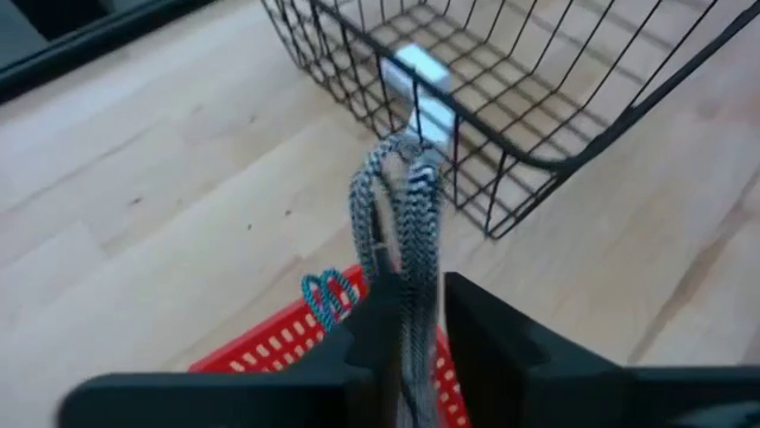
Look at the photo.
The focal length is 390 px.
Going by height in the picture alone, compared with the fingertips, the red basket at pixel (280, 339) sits lower.
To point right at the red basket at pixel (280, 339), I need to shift 0.060 m left and 0.065 m down.
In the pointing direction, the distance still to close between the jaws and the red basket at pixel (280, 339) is 0.059 m.
